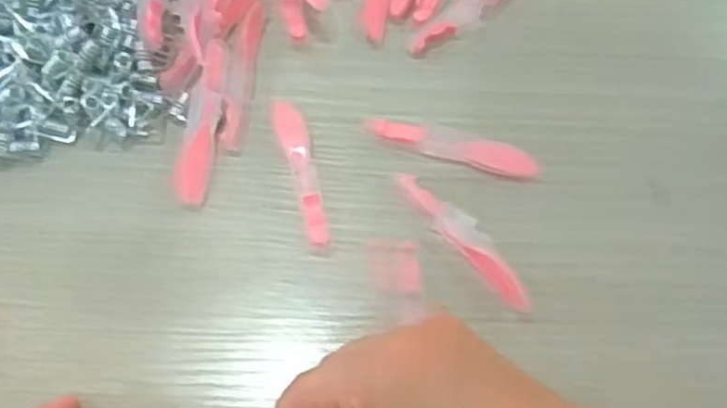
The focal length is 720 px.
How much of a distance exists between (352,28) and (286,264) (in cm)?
12.9

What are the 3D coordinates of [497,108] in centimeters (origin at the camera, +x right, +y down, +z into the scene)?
(6.3, -4.5, 34.0)

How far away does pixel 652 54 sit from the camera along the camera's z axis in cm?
34.4

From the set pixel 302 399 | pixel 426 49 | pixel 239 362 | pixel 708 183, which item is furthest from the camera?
pixel 426 49

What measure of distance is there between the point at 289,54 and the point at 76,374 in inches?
6.87

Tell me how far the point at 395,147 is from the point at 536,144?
0.065 meters

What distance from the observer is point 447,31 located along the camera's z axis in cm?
35.5

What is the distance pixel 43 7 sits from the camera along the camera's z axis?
353 millimetres

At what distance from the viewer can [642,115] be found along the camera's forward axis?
33.1 cm

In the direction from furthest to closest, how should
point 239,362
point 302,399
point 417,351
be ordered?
point 239,362, point 302,399, point 417,351

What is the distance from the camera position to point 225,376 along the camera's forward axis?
287 mm

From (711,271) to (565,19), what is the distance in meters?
0.140

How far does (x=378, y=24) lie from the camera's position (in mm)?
363

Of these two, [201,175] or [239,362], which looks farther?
[201,175]

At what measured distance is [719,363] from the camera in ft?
0.919

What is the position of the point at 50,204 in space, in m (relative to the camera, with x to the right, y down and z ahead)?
(-0.139, 0.001, 0.324)

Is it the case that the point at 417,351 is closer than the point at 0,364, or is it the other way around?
the point at 417,351

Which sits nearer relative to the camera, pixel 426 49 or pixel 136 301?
pixel 136 301

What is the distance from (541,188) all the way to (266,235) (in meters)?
0.123

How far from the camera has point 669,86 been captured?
0.337 m

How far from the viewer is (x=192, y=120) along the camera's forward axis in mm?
331

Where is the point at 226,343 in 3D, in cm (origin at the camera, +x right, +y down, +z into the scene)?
(-5.6, 5.7, 29.2)

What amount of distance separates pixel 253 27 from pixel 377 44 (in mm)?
61
